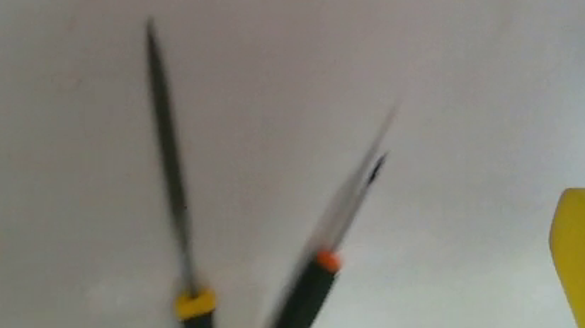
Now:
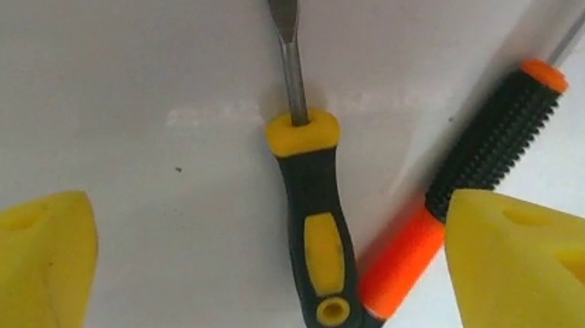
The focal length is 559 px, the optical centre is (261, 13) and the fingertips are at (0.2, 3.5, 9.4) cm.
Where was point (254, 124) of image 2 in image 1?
[168, 300]
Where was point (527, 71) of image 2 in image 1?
[319, 259]
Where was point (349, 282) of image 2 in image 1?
out of view
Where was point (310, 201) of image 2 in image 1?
out of view
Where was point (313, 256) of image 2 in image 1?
out of view
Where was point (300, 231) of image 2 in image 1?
out of view
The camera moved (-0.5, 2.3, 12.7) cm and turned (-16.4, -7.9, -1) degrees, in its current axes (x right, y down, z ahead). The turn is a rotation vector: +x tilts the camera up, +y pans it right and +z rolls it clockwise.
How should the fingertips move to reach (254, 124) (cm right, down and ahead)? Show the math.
Match in image 1: (168, 300)
Lens distortion: small
Corrected for the turn = (168, 300) rotated by (16.4, 7.9, 1) degrees = (248, 116)
Disparity in y = 116 - 124 = -8 px, too small to triangulate
Depth by eye ≈ 13.4 cm
Right of the camera = (x - centre x) * depth / focal length = (254 - 261) * 13.4 / 559 = -0.2 cm
Down from the camera = (y - centre y) * depth / focal length = (124 - 13) * 13.4 / 559 = 2.7 cm
From the fingertips = (right, down, depth) - fingertips = (-0.2, 2.7, 13.4) - (0.2, 3.5, 9.4) = (-0.4, -0.8, 4.0) cm
If I closed now, would that point be between the fingertips? no
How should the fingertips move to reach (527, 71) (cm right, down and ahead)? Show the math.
Match in image 1: (319, 259)
Lens distortion: small
Corrected for the turn = (319, 259) rotated by (16.4, 7.9, 1) degrees = (388, 90)
Disparity in x = 388 - 527 = -139 px
Pixels from centre = 388 - 261 = 127 px
Depth = (focal length * move right - pixels from centre * move ahead) / disparity = (559 * (-0.5) - 127 * 12.7) / (-139) = (-279.5 - 1612.9) / (-139) = -1892.4 / (-139) = 13.6 cm
Right of the camera = (x - centre x) * depth / focal length = (527 - 261) * 13.6 / 559 = 6.5 cm
Down from the camera = (y - centre y) * depth / focal length = (71 - 13) * 13.6 / 559 = 1.4 cm
From the fingertips = (right, down, depth) - fingertips = (6.5, 1.4, 13.6) - (0.2, 3.5, 9.4) = (6.3, -2.1, 4.2) cm
If I closed now, would that point be between the fingertips? no
